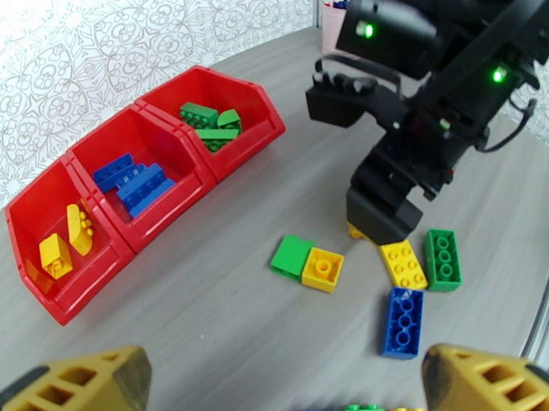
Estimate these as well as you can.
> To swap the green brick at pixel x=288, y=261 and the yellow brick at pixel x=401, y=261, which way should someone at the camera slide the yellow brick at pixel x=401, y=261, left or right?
left
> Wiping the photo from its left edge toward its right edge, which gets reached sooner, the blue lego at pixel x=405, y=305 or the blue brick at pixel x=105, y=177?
the blue brick
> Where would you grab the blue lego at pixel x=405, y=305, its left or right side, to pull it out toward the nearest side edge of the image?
right
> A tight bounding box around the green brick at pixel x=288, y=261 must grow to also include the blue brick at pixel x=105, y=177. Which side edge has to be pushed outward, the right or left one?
left
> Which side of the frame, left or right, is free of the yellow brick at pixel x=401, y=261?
left
